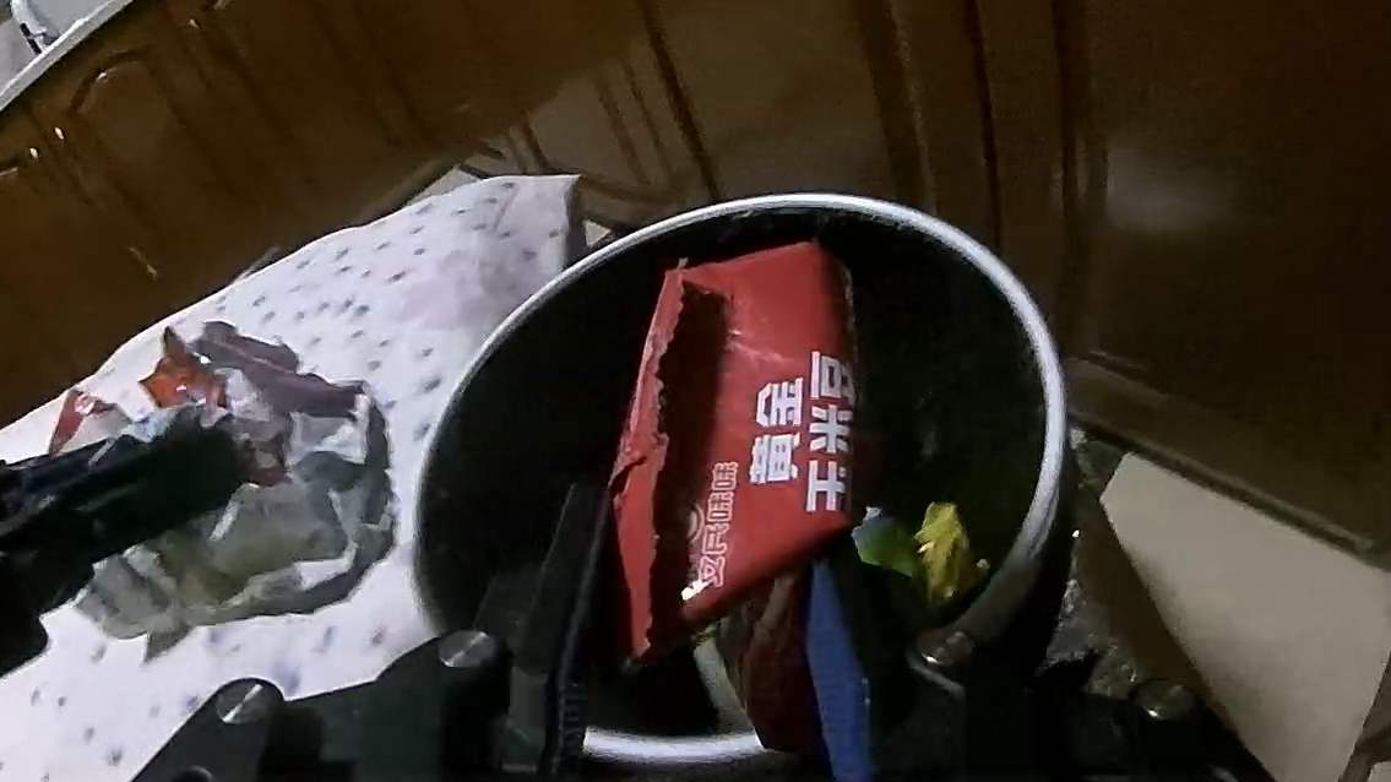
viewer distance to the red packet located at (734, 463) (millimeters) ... 111
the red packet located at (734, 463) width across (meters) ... 0.036
